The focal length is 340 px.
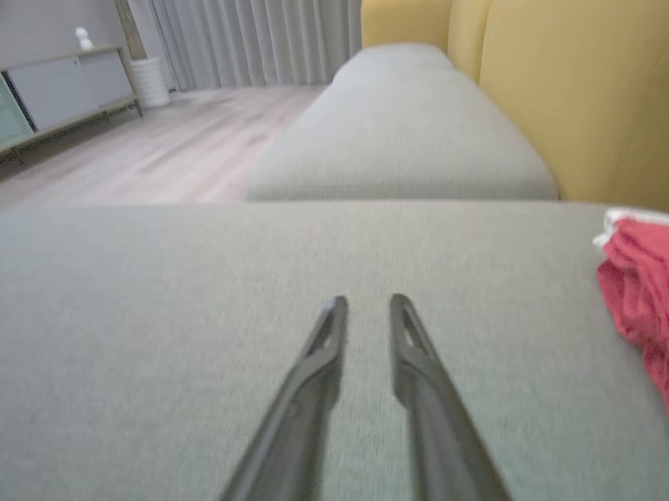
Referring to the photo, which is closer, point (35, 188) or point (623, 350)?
point (623, 350)

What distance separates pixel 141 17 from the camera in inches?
125.74

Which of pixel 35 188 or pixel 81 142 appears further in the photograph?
pixel 81 142

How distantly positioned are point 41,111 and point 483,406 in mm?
2693

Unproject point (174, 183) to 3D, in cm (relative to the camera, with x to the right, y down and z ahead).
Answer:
(-69.9, -29.2, 159.3)

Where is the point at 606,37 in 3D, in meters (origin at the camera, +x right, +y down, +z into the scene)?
(0.394, -0.312, 0.475)

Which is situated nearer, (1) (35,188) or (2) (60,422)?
(2) (60,422)

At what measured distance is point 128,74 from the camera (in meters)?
2.705

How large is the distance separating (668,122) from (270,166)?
0.597m

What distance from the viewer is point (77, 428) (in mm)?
202

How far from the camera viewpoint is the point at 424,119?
0.725 meters

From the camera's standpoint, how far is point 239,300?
273 mm

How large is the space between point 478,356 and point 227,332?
173 millimetres

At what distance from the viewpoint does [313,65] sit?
11.131ft

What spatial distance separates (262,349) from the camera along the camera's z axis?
231 mm

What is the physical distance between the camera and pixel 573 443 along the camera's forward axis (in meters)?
0.160

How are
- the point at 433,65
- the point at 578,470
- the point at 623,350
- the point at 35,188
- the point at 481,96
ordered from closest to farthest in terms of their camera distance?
1. the point at 578,470
2. the point at 623,350
3. the point at 481,96
4. the point at 433,65
5. the point at 35,188

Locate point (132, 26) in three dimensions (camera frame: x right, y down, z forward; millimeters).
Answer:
(-1605, -1792, 2945)

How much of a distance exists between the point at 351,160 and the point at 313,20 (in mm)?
3201

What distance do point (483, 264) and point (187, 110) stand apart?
3.113m

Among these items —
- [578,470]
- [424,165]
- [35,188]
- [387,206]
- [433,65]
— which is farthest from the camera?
[35,188]

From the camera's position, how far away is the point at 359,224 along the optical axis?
369 millimetres

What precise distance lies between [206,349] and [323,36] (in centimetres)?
361.9
